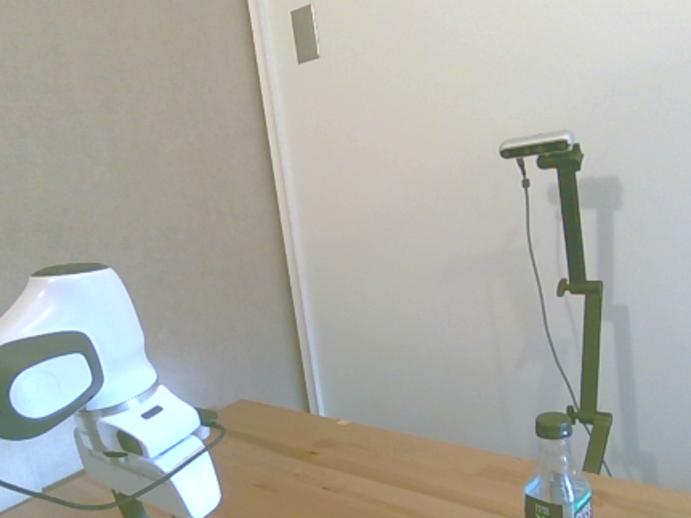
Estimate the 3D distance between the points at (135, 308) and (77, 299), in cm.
6.1
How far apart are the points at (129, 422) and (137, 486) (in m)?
0.096
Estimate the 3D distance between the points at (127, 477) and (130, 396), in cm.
10.8
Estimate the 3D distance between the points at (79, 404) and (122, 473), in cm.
14.4
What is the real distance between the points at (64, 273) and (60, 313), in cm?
3.7
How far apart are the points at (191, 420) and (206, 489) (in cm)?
6.7
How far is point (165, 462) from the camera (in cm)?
57.9
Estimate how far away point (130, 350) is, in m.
0.592
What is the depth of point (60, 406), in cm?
52.9
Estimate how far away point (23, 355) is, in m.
0.507
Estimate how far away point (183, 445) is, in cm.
59.7
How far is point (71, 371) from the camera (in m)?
0.534
